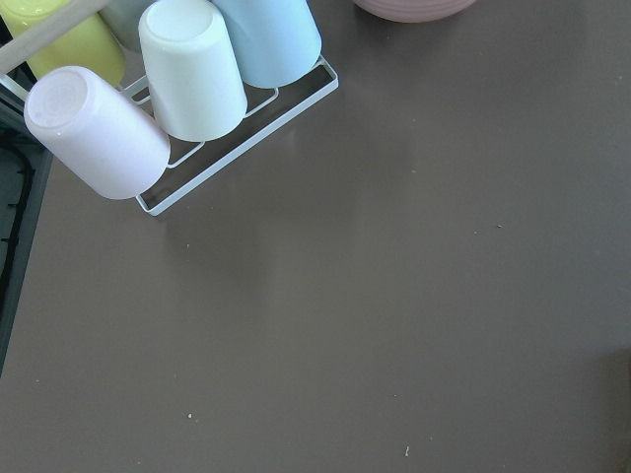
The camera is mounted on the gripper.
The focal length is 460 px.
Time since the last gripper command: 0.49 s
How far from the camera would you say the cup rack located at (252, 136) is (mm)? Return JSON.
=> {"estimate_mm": 463}
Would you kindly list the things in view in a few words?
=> Pastel cups, white rack, pink round object, dark tabletop
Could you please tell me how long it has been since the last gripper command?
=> It has been 0.49 s since the last gripper command.
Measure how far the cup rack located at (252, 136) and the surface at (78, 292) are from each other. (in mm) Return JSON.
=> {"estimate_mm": 235}
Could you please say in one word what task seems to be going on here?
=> Tidying
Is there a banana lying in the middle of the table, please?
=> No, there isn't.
